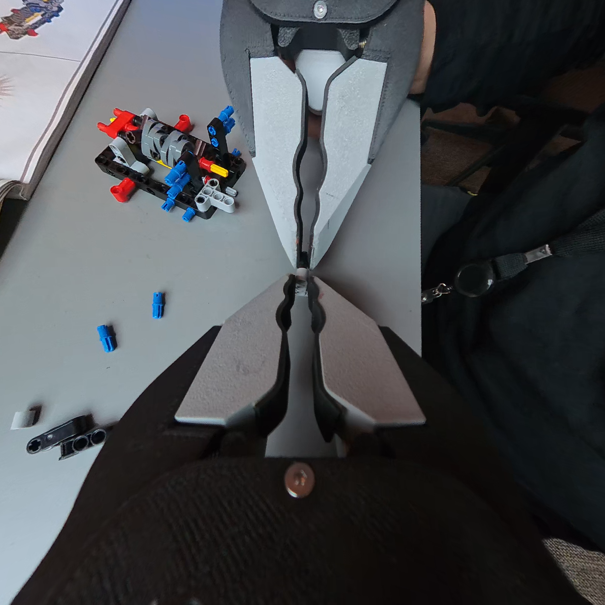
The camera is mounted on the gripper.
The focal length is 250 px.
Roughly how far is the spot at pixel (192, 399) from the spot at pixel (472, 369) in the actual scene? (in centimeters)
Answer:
21.6 cm
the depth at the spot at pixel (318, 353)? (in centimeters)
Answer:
8.5 cm
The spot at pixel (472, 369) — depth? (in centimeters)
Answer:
20.4 cm
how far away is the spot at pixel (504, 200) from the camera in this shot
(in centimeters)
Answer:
22.8 cm
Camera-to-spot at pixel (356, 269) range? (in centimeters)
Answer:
17.8 cm
